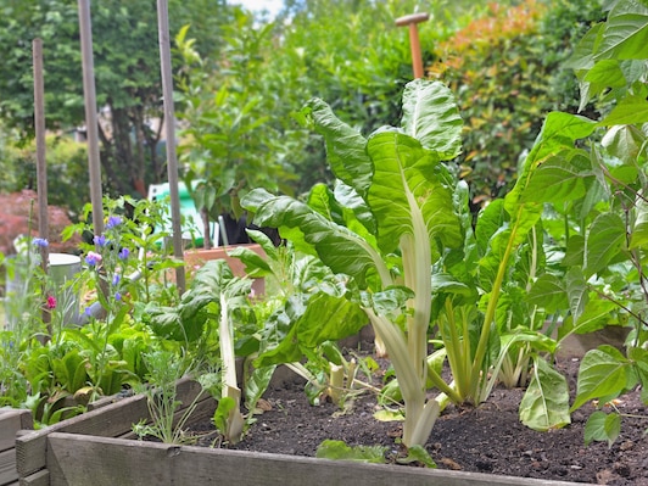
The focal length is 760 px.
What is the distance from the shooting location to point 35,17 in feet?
32.0

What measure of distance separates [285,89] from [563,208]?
3.92 metres

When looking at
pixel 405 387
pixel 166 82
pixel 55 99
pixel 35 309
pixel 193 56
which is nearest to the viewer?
pixel 405 387

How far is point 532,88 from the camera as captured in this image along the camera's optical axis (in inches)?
171

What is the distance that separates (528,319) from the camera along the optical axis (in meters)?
2.07

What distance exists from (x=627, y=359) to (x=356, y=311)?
1.85 feet

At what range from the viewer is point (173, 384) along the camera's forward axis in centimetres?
160

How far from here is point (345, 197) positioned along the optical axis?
1696 millimetres

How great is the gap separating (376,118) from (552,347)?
3.59 meters

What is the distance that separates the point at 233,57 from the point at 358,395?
2851 millimetres

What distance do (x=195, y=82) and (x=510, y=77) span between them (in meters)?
1.93

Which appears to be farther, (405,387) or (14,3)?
(14,3)

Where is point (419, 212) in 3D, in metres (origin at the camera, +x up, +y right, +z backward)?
(0.06, 0.19, -1.55)

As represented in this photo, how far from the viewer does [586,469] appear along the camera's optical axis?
145 cm

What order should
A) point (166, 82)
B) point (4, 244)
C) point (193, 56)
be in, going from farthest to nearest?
point (4, 244)
point (193, 56)
point (166, 82)

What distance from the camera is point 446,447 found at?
159 centimetres

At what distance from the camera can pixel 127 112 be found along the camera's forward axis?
1046 centimetres

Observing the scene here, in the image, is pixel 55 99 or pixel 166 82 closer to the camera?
pixel 166 82

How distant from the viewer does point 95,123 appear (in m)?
2.21

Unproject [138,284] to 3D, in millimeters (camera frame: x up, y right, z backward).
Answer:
(-119, -534, -2205)

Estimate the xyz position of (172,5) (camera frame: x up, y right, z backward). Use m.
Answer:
(3.36, -2.15, -10.84)

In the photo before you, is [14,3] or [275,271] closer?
[275,271]

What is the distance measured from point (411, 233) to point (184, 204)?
4.18 metres
